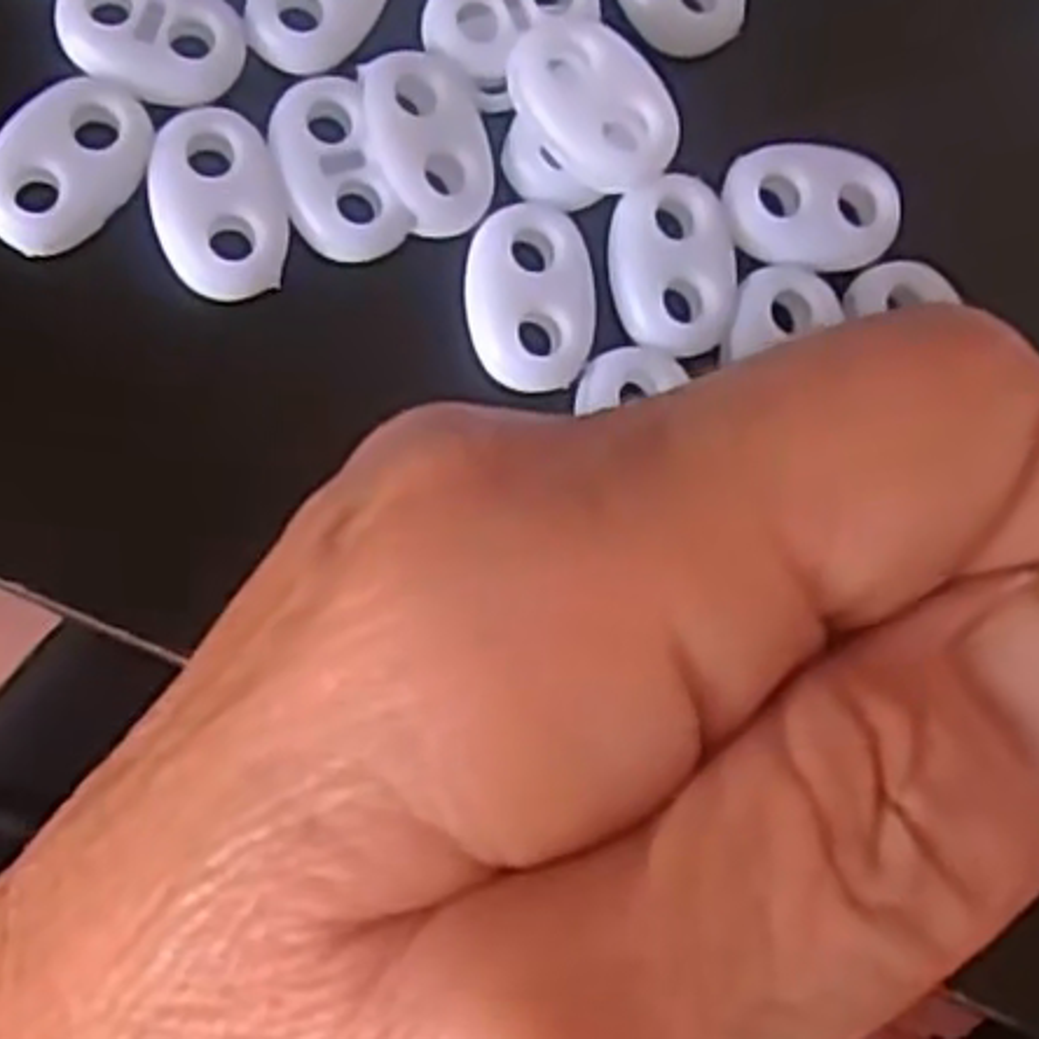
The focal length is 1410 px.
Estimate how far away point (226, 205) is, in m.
0.164
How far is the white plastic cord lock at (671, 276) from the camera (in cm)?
17.2
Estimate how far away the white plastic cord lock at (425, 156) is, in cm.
16.9
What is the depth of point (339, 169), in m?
0.166
